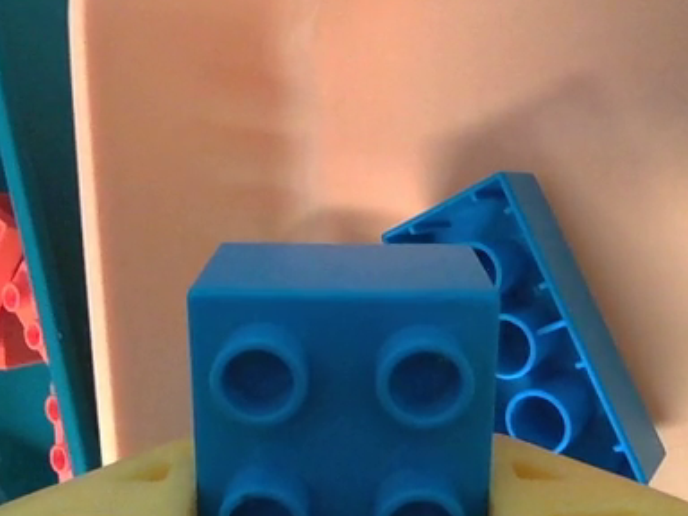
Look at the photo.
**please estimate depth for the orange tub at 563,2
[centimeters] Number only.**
15.2

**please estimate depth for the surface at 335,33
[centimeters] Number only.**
18.1

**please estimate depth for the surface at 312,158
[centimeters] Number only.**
18.7

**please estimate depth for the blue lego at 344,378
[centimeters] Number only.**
7.2

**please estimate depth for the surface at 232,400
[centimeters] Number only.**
7.1

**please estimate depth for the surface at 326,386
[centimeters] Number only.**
7.2

